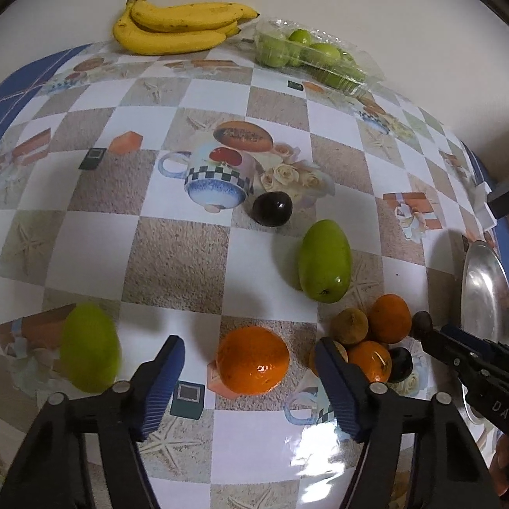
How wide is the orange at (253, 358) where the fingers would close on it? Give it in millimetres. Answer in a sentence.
To fit around the orange at (253, 358), the fingers should spread 40 millimetres.

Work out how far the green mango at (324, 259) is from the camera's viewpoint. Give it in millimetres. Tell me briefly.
The depth of the green mango at (324, 259) is 140 millimetres.

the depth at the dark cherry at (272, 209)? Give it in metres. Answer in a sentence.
The dark cherry at (272, 209) appears at a camera distance of 0.157 metres.

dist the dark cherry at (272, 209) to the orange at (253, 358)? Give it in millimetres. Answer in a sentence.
A straight line from the dark cherry at (272, 209) to the orange at (253, 358) would be 96 millimetres long.

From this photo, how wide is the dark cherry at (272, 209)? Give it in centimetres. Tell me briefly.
The width of the dark cherry at (272, 209) is 2.8 centimetres.

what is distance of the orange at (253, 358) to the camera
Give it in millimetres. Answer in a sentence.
The orange at (253, 358) has a depth from the camera of 116 millimetres.

